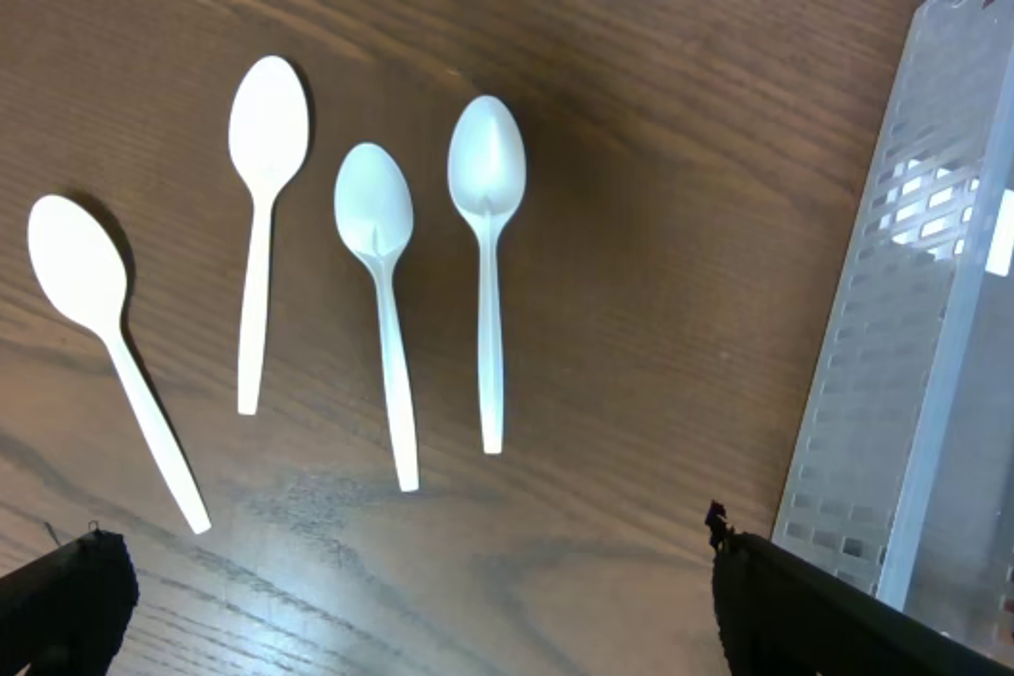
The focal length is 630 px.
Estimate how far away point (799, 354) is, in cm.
30.5
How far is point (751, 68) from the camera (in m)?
0.318
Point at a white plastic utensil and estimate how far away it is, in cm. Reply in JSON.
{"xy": [375, 219], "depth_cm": 29.7}
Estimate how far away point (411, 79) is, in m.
0.310
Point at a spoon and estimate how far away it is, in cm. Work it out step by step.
Location: (75, 258)
Endpoints: (44, 199), (208, 527)
Apparent size = √((208 - 44)² + (527 - 199)²) = 367 px
Physical size ≈ 16.9 cm
Distance = focal length × physical size / apparent size = 630 × 16.9 / 367 = 29.0 cm
